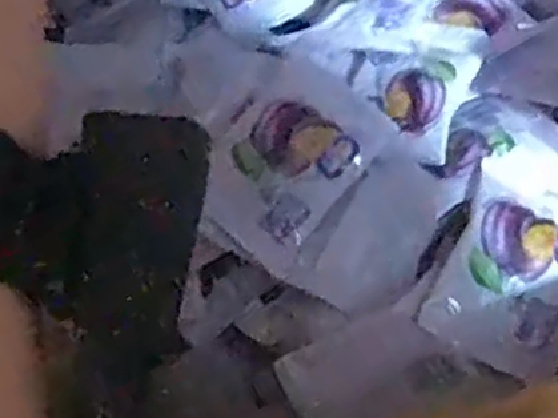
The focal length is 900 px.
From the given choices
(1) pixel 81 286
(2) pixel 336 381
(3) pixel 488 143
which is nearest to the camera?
(1) pixel 81 286

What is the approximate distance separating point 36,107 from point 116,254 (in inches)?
1.79

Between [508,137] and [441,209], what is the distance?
0.042m

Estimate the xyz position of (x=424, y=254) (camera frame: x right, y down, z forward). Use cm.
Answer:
(5.3, 1.7, 32.9)

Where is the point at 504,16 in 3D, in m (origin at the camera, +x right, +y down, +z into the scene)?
(0.096, -0.082, 0.385)

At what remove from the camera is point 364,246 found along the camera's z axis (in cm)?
33.7

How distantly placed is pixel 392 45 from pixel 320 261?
102 mm

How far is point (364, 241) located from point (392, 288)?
0.022 m

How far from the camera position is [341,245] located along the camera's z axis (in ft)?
1.113

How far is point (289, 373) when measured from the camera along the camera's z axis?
0.316 metres

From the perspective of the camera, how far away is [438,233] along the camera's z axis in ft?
1.084

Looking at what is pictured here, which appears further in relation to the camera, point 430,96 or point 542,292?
point 430,96

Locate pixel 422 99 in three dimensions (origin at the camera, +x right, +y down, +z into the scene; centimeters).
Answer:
(5.7, -4.3, 35.6)

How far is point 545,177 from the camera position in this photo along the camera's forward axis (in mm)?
345

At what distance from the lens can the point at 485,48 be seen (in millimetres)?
374

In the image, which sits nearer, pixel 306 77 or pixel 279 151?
pixel 279 151

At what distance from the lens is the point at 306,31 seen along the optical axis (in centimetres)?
39.3

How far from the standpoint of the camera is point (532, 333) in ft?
1.027

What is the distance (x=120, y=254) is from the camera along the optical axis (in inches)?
9.90

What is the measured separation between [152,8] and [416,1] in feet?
0.450

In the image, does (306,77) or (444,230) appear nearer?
(444,230)

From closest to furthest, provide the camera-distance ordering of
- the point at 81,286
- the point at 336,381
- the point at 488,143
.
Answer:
the point at 81,286, the point at 336,381, the point at 488,143

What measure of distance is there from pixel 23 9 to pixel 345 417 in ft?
0.562
